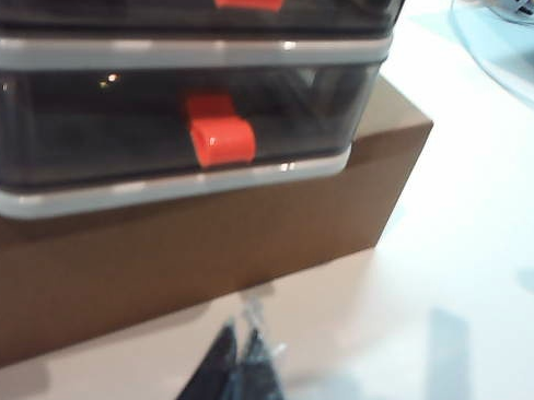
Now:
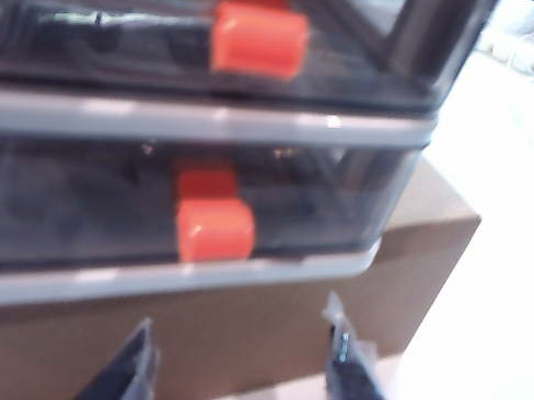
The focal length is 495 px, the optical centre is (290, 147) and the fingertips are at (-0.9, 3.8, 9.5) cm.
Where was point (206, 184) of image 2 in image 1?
[211, 105]
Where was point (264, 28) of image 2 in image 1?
out of view
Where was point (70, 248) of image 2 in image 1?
[106, 166]
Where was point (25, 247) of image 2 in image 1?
[68, 168]
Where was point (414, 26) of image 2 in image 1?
out of view
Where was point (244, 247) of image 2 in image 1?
[249, 154]
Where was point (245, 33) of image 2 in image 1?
out of view
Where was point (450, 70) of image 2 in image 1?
out of view
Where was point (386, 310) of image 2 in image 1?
[359, 209]
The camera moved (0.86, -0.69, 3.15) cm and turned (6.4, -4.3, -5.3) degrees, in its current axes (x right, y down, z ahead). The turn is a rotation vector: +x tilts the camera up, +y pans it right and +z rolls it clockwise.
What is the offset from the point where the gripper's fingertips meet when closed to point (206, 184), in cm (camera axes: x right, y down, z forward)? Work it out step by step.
Same point in image 1: (211, 105)
Lens distortion: small
Corrected for the turn = (211, 105) rotated by (-6.4, 4.3, 5.3) degrees = (251, 155)
Disparity in x = 251 - 206 = 45 px
Pixels from centre = 251 - 290 = -39 px
Depth = (focal length × move right - pixels from centre × move ahead) / disparity = (495 × 0.86 - (-39) × 3.15) / 45 = (425.7 - (-122.85)) / 45 = 548.55 / 45 = 12.2 cm
Right of the camera = (x - centre x) × depth / focal length = (206 - 290) × 12.2 / 495 = -2.1 cm
Down from the camera = (y - centre y) × depth / focal length = (184 - 147) × 12.2 / 495 = 0.9 cm
From the fingertips = (right, down, depth) - fingertips = (-2.1, 0.9, 12.2) - (-0.9, 3.8, 9.5) = (-1.2, -2.9, 2.7) cm
Between the fingers? no
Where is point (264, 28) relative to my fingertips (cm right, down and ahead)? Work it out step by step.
Same point in image 1: out of view, so can't triangulate
Depth ≈ 9.2 cm
Right of the camera = (x - centre x) × depth / focal length = (264 - 290) × 9.2 / 495 = -0.5 cm
Down from the camera = (y - centre y) × depth / focal length = (28 - 147) × 9.2 / 495 = -2.2 cm
From the fingertips = (right, down, depth) - fingertips = (-0.5, -2.2, 9.2) - (-0.9, 3.8, 9.5) = (0.4, -6.0, -0.3) cm
Between the fingers? no
